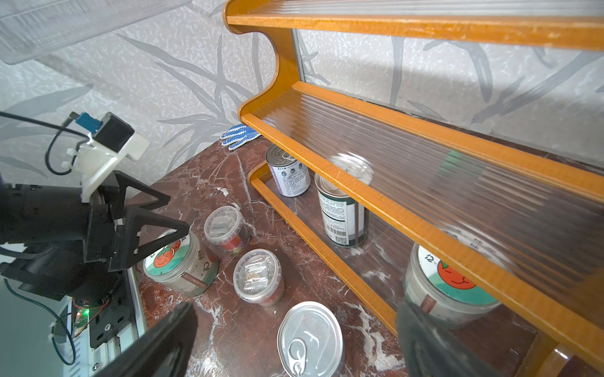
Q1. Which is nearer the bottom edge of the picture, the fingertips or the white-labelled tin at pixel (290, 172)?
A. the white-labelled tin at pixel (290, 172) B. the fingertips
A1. B

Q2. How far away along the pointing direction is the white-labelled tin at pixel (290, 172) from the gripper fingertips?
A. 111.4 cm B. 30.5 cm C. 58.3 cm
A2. B

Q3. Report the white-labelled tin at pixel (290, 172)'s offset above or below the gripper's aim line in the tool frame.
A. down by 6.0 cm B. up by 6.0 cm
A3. A

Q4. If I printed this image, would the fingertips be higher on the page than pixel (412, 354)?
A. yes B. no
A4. A

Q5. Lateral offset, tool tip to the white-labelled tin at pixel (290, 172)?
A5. Left by 1.2 cm.

